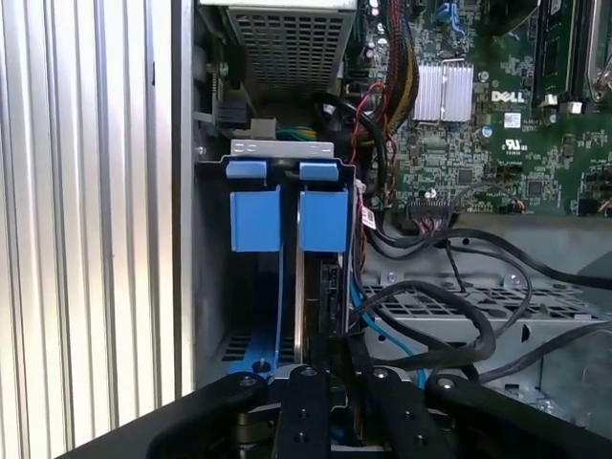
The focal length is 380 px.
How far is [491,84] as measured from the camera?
292 millimetres

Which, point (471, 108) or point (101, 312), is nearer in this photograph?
point (471, 108)

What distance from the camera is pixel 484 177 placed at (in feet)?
0.983

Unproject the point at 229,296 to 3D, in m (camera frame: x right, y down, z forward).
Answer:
(-0.051, 0.041, 0.251)

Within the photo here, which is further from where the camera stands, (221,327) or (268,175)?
(221,327)

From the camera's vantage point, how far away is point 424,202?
29.9cm

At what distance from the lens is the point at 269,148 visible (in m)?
0.162

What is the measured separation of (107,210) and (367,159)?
8.60 inches

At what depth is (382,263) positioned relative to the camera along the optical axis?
0.314 metres

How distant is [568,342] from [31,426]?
0.420 metres

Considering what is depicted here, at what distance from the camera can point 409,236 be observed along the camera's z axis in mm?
306

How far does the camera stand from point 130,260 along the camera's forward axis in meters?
0.320

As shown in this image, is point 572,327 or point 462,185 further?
point 462,185

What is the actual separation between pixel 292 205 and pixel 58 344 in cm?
27.8

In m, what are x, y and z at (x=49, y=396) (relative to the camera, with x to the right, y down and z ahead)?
(-0.224, 0.142, 0.328)

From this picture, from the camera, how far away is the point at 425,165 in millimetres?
297

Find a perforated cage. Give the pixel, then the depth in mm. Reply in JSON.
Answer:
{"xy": [497, 306], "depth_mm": 256}

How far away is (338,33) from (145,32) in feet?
0.689
